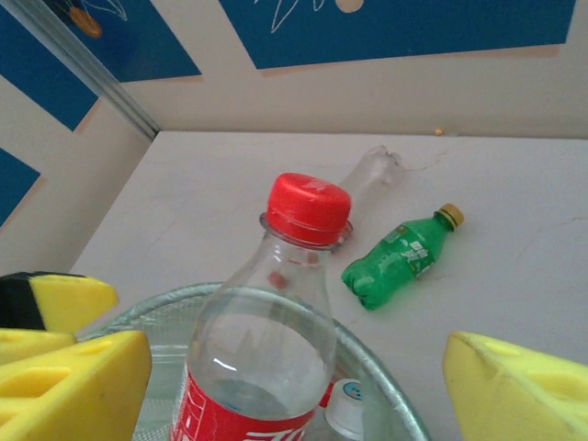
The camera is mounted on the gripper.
To bring the yellow cap at (452, 213) to the middle of the view, should the image content be dragged left or right?
=> left
If this image is rotated 90 degrees clockwise, would the yellow cap at (452, 213) end up below or above the gripper?
=> below
